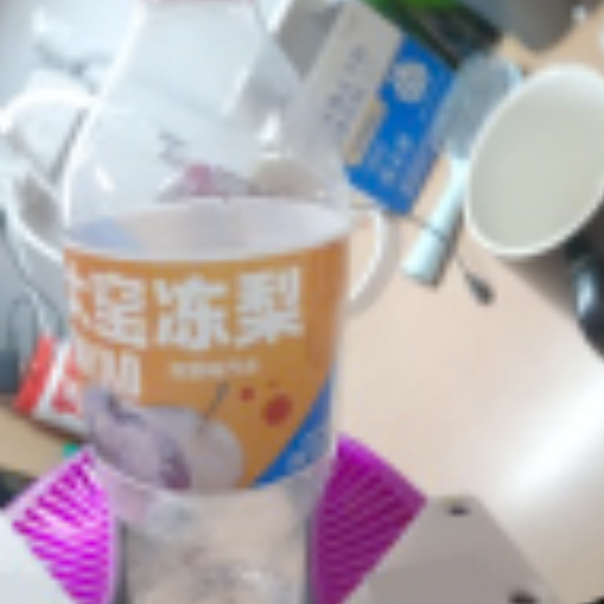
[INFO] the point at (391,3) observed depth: 394 millimetres
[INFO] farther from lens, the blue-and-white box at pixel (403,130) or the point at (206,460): The blue-and-white box at pixel (403,130)
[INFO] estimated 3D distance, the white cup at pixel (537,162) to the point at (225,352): 203 millimetres
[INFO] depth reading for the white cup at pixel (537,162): 233 millimetres
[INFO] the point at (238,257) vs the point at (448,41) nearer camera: The point at (238,257)
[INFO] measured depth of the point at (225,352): 84 millimetres
